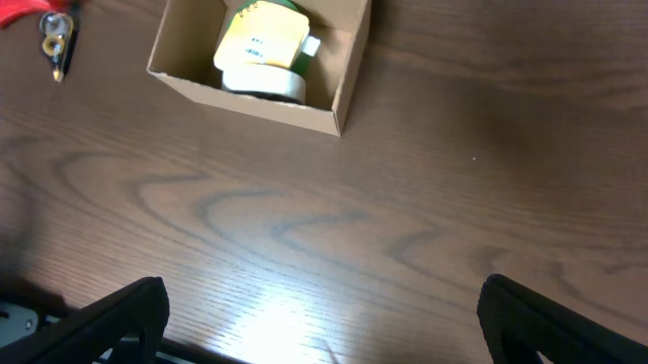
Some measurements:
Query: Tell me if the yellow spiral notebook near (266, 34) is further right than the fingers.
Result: No
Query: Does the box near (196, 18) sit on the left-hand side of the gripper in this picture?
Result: Yes
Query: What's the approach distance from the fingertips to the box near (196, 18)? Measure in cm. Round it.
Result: About 33 cm
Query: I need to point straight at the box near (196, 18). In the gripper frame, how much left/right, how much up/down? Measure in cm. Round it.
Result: Left 14 cm, up 8 cm
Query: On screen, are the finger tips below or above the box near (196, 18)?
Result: Below
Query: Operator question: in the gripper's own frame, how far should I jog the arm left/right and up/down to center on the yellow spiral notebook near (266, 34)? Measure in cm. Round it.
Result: Left 5 cm, up 7 cm
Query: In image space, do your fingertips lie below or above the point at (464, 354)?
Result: Above
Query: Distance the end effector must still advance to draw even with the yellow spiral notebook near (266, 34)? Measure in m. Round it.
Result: About 0.26 m
